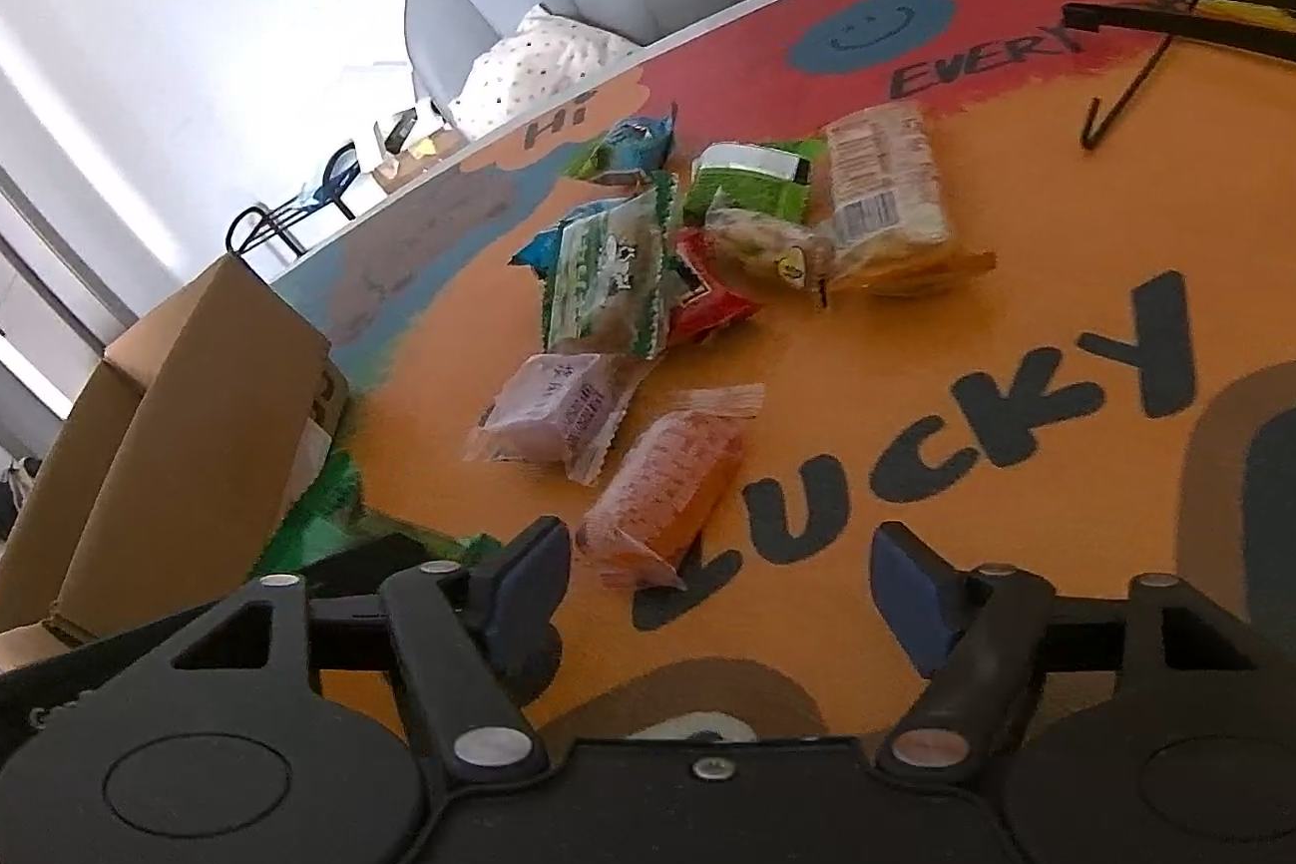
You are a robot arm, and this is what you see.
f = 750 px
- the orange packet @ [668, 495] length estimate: 66 mm.
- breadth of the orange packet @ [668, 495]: 29 mm.
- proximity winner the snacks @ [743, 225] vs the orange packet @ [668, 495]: The orange packet.
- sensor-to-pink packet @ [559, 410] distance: 231 mm.
